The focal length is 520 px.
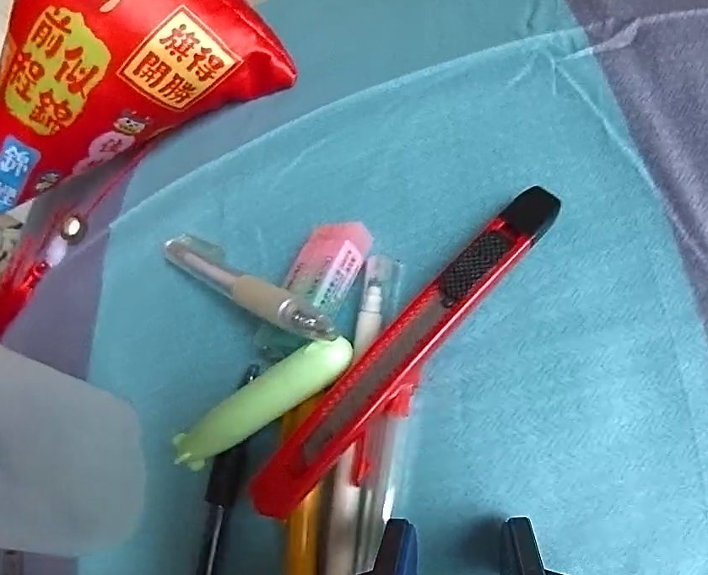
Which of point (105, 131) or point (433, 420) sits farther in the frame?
point (105, 131)

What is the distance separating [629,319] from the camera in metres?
0.123

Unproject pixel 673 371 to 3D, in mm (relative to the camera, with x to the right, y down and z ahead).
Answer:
(80, 19, 112)

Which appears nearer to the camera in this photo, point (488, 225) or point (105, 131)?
point (488, 225)

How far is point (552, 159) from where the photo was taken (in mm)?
158

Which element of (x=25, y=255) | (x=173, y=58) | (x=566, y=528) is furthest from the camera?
(x=25, y=255)

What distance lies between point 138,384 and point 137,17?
17.3 cm

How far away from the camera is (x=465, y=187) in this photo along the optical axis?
169 millimetres

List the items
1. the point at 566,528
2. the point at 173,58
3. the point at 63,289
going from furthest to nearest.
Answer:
1. the point at 63,289
2. the point at 173,58
3. the point at 566,528

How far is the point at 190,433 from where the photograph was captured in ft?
0.499

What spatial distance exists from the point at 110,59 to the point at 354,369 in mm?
205

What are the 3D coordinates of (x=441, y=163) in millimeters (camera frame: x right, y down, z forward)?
(29, -44, 179)

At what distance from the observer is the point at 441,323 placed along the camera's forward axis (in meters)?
0.136

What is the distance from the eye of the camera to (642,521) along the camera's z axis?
0.099 meters

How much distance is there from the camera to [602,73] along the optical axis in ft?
0.543

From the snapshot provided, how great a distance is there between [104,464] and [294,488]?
0.089 meters

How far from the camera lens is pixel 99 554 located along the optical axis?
0.182 metres

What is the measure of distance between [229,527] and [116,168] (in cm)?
25.5

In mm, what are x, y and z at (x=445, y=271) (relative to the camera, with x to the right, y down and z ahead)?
(25, -4, 141)

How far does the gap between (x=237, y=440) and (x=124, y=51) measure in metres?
0.197

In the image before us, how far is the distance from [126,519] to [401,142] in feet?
0.578

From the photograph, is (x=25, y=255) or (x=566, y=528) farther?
(x=25, y=255)

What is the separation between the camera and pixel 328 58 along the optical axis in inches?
9.83
